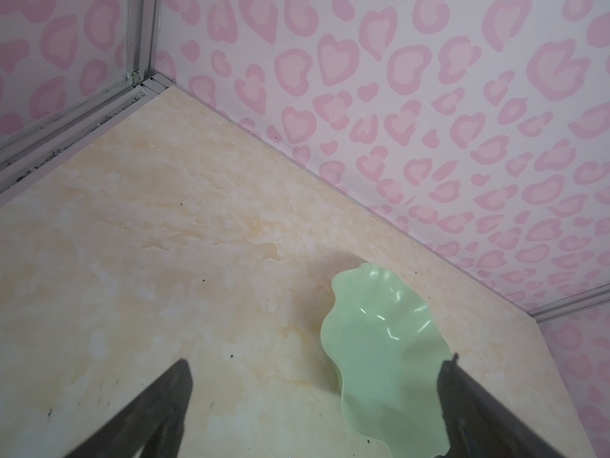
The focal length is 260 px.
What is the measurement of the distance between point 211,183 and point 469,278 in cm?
67.2

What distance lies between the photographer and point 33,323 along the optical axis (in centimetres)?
22.6

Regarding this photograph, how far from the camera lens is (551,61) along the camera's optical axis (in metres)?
0.389

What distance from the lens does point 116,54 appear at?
435mm

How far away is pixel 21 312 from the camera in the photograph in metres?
0.226

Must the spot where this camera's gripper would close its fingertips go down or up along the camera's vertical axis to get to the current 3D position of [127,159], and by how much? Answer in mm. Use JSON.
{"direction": "up", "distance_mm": 138}

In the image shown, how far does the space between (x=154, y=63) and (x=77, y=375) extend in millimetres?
489

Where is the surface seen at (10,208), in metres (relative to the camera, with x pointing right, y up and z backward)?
(-0.288, 0.019, -0.260)

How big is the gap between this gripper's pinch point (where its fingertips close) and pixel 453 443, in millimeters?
51

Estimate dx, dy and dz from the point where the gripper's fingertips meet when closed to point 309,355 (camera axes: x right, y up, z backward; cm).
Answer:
(0.3, -10.3, -23.9)

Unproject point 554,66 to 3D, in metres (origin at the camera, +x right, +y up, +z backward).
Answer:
(0.395, 0.239, -0.393)

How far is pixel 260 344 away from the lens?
12.21 inches

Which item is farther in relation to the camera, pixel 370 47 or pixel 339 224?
pixel 339 224

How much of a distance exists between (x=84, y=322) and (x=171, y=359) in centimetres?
8.3

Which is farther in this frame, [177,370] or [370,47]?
[370,47]

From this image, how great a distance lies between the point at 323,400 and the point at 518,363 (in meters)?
0.556

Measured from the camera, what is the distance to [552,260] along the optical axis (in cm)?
64.4

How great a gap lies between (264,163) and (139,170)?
0.204m

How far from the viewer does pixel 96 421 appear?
0.214m

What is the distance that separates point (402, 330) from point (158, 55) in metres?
0.626

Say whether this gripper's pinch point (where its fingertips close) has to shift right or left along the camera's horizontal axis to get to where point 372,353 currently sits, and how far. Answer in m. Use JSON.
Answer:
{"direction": "right", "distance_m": 0.099}

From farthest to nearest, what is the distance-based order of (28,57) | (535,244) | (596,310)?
1. (596,310)
2. (535,244)
3. (28,57)

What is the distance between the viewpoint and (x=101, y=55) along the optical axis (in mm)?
410

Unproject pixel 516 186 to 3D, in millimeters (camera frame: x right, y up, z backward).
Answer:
(452, 84, -532)

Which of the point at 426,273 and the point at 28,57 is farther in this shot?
the point at 426,273

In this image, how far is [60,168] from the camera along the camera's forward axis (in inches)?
11.88

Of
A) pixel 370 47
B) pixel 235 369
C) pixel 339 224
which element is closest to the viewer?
pixel 235 369
